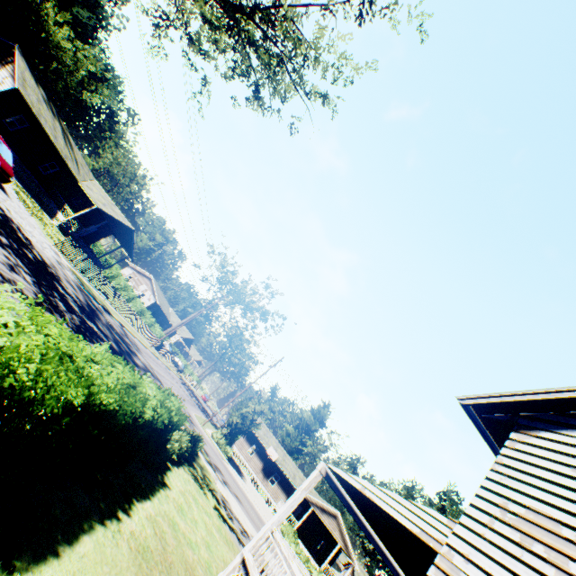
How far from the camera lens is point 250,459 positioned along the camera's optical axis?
43094 mm

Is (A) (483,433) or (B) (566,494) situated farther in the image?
(A) (483,433)

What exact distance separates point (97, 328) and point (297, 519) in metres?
40.8

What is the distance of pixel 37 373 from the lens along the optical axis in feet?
9.40

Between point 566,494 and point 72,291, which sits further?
point 72,291

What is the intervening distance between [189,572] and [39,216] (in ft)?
89.8

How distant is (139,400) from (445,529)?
6.68 m

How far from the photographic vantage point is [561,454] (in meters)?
5.87

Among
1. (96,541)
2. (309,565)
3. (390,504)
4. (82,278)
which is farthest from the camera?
(309,565)

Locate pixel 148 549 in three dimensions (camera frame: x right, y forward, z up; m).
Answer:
(-2.96, 6.13, -5.56)

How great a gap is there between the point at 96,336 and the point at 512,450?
55.2ft

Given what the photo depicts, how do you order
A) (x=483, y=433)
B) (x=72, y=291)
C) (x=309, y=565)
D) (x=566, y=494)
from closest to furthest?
(x=566, y=494) < (x=483, y=433) < (x=72, y=291) < (x=309, y=565)

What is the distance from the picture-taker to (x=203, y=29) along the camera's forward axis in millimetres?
17438

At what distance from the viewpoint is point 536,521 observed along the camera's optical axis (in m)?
5.18

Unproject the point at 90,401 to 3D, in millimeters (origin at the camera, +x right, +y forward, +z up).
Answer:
(-2696, 3930, -1553)

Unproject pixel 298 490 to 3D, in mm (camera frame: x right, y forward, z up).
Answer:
(349, 9719, -6818)

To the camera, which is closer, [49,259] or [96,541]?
[96,541]

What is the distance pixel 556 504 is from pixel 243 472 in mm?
43793

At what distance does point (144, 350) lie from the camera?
2936 cm

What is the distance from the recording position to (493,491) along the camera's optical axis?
19.8 feet

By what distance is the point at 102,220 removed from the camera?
3944 cm

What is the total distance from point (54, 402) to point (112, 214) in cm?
3717

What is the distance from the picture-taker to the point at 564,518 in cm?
498
